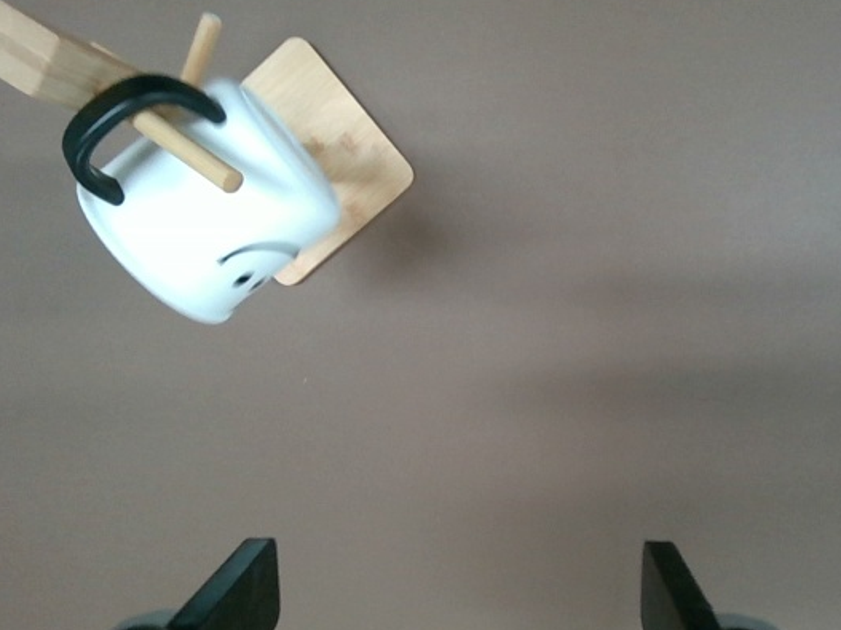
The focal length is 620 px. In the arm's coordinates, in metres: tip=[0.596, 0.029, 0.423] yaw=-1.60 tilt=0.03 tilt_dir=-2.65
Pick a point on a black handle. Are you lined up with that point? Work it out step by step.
Black handle: at (138, 93)
Spot straight below the gripper: (482, 353)
Error right in the picture: about -0.132 m
Error up in the picture: about 0.153 m
Picture right, in the arm's axes = (cos(yaw), sin(yaw)) = (cos(-1.60), sin(-1.60)) = (-0.029, -1.000)
Picture up, in the arm's axes = (-sin(yaw), cos(yaw)) = (1.000, -0.029)
Move = error right * picture right + error up * picture up = -0.132 * (-0.029, -1.000) + 0.153 * (1.000, -0.029) = (0.157, 0.128) m
Target = tip + move = (0.596, 0.029) + (0.157, 0.128) = (0.753, 0.157) m
Length of the move = sqrt(0.157^2 + 0.128^2) = 0.203 m
Lined up (within 0.02 m)? 0.203 >= 0.02, so no
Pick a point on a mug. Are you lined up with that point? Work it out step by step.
Mug: at (198, 244)
Spot straight below the gripper: (482, 353)
Error right in the picture: about -0.126 m
Error up in the picture: about 0.093 m
Picture right, in the arm's axes = (cos(yaw), sin(yaw)) = (cos(-1.60), sin(-1.60)) = (-0.029, -1.000)
Picture up, in the arm's axes = (-sin(yaw), cos(yaw)) = (1.000, -0.029)
Move = error right * picture right + error up * picture up = -0.126 * (-0.029, -1.000) + 0.093 * (1.000, -0.029) = (0.097, 0.123) m
Target = tip + move = (0.596, 0.029) + (0.097, 0.123) = (0.693, 0.152) m
Length of the move = sqrt(0.097^2 + 0.123^2) = 0.157 m
Lined up (within 0.02 m)? 0.157 >= 0.02, so no
